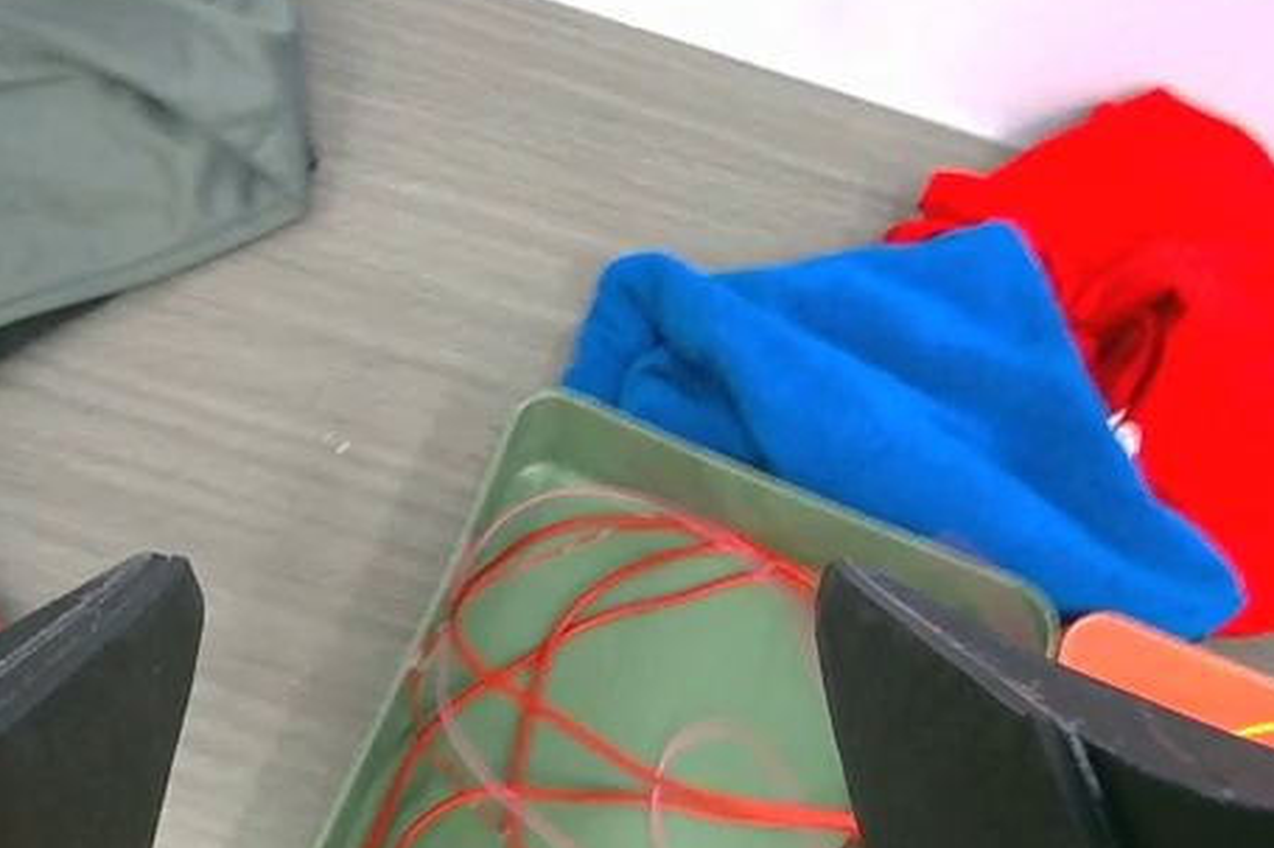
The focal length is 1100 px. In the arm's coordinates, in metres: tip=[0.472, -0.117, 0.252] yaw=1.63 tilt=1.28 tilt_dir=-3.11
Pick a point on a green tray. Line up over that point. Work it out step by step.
Green tray: pixel (564, 440)
Spot straight below the gripper: (444, 787)
Gap right in the picture ≈ 0.037 m
Gap up in the picture ≈ 0.112 m
Picture right, in the arm's axes = (cos(yaw), sin(yaw)) = (cos(1.63), sin(1.63)) = (-0.059, 0.998)
Picture up, in the arm's axes = (-sin(yaw), cos(yaw)) = (-0.998, -0.059)
Move = gap right × picture right + gap up × picture up = 0.037 × (-0.059, 0.998) + 0.112 × (-0.998, -0.059) = (-0.114, 0.030) m
Target = tip + move = (0.472, -0.117) + (-0.114, 0.030) = (0.358, -0.087) m
Length of the move = √((-0.114)² + 0.030²) = 0.118 m
Lined up already (within 0.02 m)? 0.118 ≥ 0.02, so no
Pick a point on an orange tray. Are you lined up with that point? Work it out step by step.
Orange tray: pixel (1129, 656)
Spot straight below the gripper: (444, 787)
Gap right in the picture ≈ 0.214 m
Gap up in the picture ≈ 0.035 m
Picture right, in the arm's axes = (cos(yaw), sin(yaw)) = (cos(1.63), sin(1.63)) = (-0.059, 0.998)
Picture up, in the arm's axes = (-sin(yaw), cos(yaw)) = (-0.998, -0.059)
Move = gap right × picture right + gap up × picture up = 0.214 × (-0.059, 0.998) + 0.035 × (-0.998, -0.059) = (-0.048, 0.212) m
Target = tip + move = (0.472, -0.117) + (-0.048, 0.212) = (0.424, 0.095) m
Length of the move = √((-0.048)² + 0.212²) = 0.217 m
Lined up (within 0.02 m)? 0.217 ≥ 0.02, so no
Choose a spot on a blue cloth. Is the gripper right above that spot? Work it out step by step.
Blue cloth: pixel (900, 382)
Spot straight below the gripper: (444, 787)
Gap right in the picture ≈ 0.148 m
Gap up in the picture ≈ 0.126 m
Picture right, in the arm's axes = (cos(yaw), sin(yaw)) = (cos(1.63), sin(1.63)) = (-0.059, 0.998)
Picture up, in the arm's axes = (-sin(yaw), cos(yaw)) = (-0.998, -0.059)
Move = gap right × picture right + gap up × picture up = 0.148 × (-0.059, 0.998) + 0.126 × (-0.998, -0.059) = (-0.134, 0.140) m
Target = tip + move = (0.472, -0.117) + (-0.134, 0.140) = (0.338, 0.023) m
Length of the move = √((-0.134)² + 0.140²) = 0.194 m
Lined up (within 0.02 m)? 0.194 ≥ 0.02, so no
